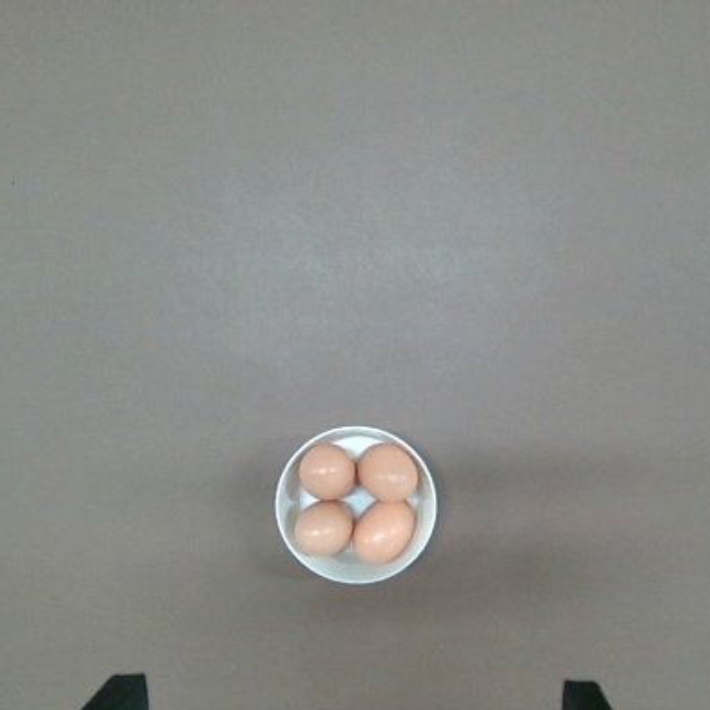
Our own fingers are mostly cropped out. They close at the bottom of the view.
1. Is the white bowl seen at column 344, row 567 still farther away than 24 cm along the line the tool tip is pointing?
yes
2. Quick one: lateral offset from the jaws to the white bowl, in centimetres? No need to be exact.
left 3 cm
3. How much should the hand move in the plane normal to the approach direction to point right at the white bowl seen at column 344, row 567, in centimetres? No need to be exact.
left 3 cm / down 8 cm
